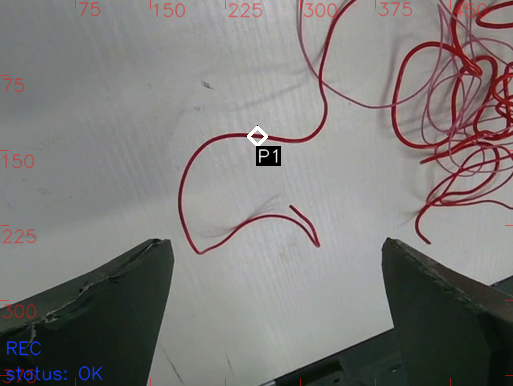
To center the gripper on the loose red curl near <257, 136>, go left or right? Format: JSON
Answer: {"answer": "left"}
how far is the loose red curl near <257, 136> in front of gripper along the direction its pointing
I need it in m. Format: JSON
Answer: {"answer_m": 0.099}
